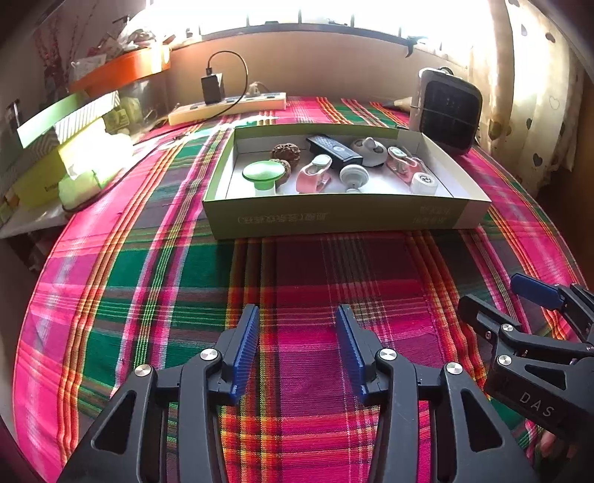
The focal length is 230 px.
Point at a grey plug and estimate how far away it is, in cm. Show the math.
Pixel: (353, 175)
Edges: (339, 178), (369, 177)
Span in the image = √((369 - 339)² + (178 - 177)²) = 30 px
True span ≈ 2.6 cm
Depth = focal length · true span / span in the image = 230 · 2.6 / 30 = 19.9 cm
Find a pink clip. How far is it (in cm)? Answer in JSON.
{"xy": [314, 175], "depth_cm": 17.9}
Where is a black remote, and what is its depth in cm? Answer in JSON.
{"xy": [334, 149], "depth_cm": 21.1}
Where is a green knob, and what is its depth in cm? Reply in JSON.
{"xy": [262, 175], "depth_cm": 16.1}
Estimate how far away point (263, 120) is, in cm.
33.6
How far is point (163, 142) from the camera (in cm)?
31.0
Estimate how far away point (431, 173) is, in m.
0.233
